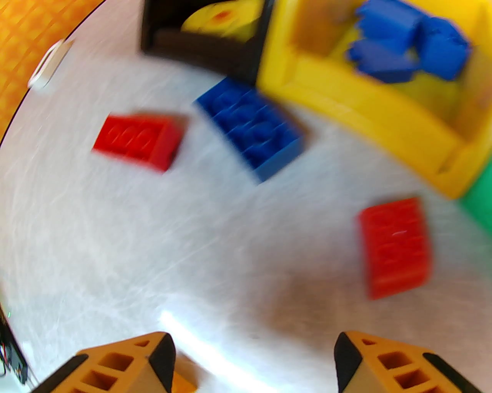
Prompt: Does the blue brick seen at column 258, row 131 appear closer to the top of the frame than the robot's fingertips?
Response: Yes

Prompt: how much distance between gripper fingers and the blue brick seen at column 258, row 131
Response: About 102 mm

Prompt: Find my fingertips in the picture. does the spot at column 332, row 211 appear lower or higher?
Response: Higher

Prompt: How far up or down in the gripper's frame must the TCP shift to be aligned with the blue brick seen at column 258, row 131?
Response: Up: 60 mm

